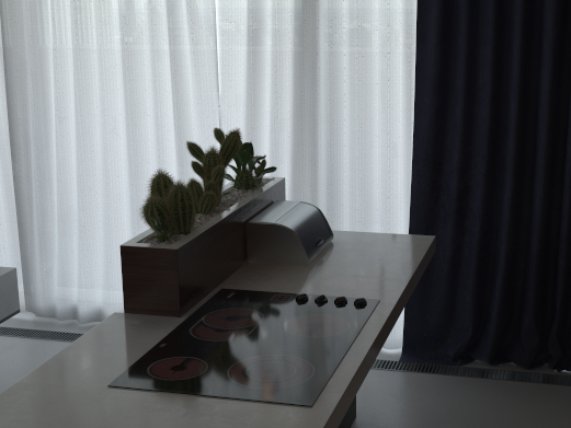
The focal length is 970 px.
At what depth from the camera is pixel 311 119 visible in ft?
14.4

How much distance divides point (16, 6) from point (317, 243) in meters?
2.21

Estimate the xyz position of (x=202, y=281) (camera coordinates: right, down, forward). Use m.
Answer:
(-0.25, 0.20, 2.94)

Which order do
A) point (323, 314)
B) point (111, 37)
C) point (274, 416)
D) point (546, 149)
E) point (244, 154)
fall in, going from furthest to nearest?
point (111, 37)
point (546, 149)
point (244, 154)
point (323, 314)
point (274, 416)

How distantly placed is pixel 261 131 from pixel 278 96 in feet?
0.62

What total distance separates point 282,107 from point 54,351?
158 centimetres

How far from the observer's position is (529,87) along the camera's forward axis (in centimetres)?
405

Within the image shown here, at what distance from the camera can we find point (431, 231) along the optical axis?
14.1 feet

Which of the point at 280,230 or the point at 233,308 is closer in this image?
the point at 233,308

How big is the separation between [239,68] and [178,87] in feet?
0.98

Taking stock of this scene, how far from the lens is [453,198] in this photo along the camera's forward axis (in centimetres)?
420

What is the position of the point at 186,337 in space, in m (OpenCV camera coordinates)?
(-0.26, 0.33, 2.63)

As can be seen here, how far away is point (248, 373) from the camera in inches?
93.5

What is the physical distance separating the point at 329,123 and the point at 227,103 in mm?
493

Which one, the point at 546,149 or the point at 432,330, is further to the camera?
the point at 432,330

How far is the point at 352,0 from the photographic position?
4166mm

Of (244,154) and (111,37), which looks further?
(111,37)

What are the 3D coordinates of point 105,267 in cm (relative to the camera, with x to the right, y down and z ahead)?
(-89, 27, 487)

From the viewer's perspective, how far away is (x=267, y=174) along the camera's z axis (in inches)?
179

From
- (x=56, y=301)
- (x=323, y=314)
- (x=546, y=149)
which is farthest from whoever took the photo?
(x=56, y=301)

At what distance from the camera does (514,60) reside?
397 centimetres

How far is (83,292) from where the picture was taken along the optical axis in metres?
4.92

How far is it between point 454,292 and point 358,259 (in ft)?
3.78
